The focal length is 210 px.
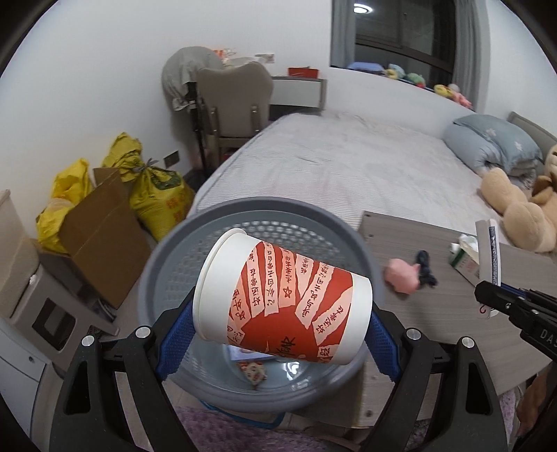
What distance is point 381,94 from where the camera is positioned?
1.30 m

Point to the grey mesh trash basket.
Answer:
(181, 250)

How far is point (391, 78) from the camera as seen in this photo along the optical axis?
1236mm

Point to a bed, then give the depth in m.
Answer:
(348, 166), 0.682 m

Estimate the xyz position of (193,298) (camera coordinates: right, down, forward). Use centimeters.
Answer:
(-4.0, 3.1, 9.2)

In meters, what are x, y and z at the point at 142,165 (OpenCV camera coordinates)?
(-0.752, -0.375, 0.967)

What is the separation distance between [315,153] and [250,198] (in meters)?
0.54

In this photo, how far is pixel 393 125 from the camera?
1.34 metres

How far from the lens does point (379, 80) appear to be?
4.029ft

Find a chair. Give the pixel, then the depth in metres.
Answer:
(233, 101), 1.045 metres

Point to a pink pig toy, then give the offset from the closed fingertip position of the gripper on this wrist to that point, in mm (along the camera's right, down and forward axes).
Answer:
(400, 278), offset (139, 17, 81)

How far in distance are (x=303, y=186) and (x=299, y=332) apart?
0.52m

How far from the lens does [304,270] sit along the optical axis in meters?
0.09

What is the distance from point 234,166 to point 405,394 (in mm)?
711

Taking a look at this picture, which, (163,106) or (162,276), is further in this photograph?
(163,106)

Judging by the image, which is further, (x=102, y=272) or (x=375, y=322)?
(x=102, y=272)

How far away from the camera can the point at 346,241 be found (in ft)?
0.83

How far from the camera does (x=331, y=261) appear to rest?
29.3 cm

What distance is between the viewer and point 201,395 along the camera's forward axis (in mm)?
120

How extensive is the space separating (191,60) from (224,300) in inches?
56.35

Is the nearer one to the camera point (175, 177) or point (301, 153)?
point (301, 153)
